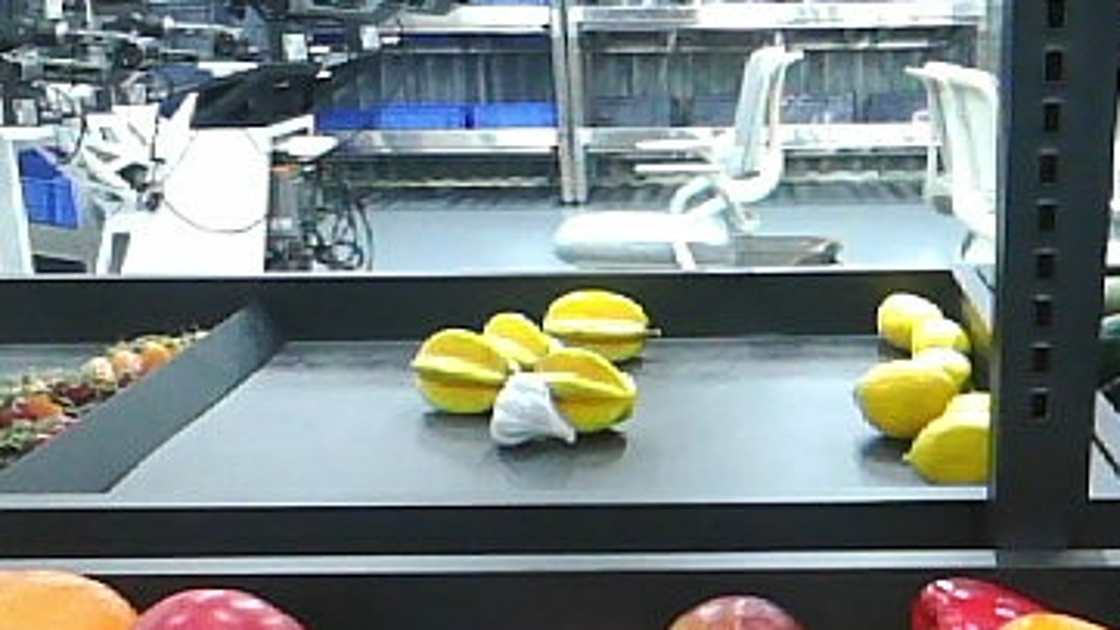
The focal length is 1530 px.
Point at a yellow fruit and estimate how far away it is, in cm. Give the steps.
Location: (457, 364)
Opposite edges: (439, 404), (480, 335)
Apparent size = √((480 − 439)² + (404 − 335)²) = 80 px
Physical size ≈ 7.1 cm
Distance = focal length × physical size ÷ apparent size = 1530 × 7.1 ÷ 80 = 135.8 cm
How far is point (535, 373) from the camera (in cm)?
125.8
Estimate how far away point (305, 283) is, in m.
1.592
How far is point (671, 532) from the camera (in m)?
0.913
